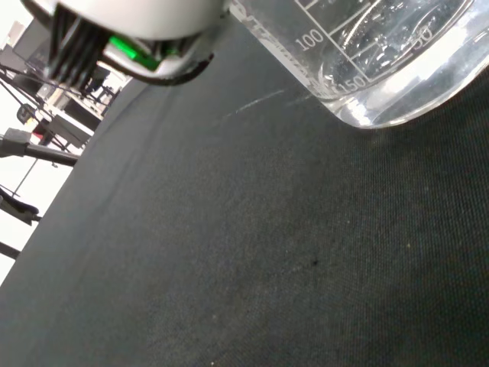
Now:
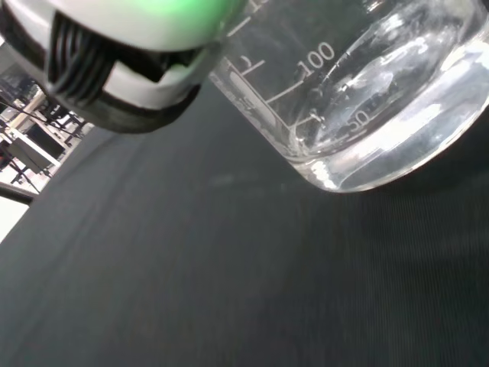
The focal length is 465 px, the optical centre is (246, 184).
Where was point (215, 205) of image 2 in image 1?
[243, 124]
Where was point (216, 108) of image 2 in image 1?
[239, 41]
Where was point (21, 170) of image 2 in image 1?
[64, 145]
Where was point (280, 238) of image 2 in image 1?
[304, 138]
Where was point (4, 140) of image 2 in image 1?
[43, 118]
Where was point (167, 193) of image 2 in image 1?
[198, 125]
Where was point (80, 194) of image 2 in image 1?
[119, 145]
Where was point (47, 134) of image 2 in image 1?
[84, 109]
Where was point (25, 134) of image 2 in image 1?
[63, 110]
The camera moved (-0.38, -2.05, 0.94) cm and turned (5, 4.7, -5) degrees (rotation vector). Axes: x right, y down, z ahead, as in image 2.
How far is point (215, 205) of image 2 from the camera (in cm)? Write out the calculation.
Match in image 1: (243, 124)
Lens distortion: small
Without the rotation = (243, 124) rotated by (-5, -4.7, 5) degrees = (208, 163)
Disparity in y = 163 − 205 = -42 px
Pixels from centre = 163 − 184 = -21 px
Depth = (focal length × move down − pixels from centre × move ahead) / disparity = (465 × (-2.05) − (-21) × 0.94) / (-42) = (-953.25 − (-19.74)) / (-42) = -933.51 / (-42) = 22.2 cm
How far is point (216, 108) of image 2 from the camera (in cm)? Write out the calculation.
Match in image 1: (239, 41)
Lens distortion: small
Without the rotation = (239, 41) rotated by (-5, -4.7, 5) degrees = (212, 82)
Disparity in y = 82 − 108 = -26 px
Pixels from centre = 82 − 184 = -102 px
Depth = (focal length × move down − pixels from centre × move ahead) / disparity = (465 × (-2.05) − (-102) × 0.94) / (-26) = (-953.25 − (-95.88)) / (-26) = -857.37 / (-26) = 33.0 cm
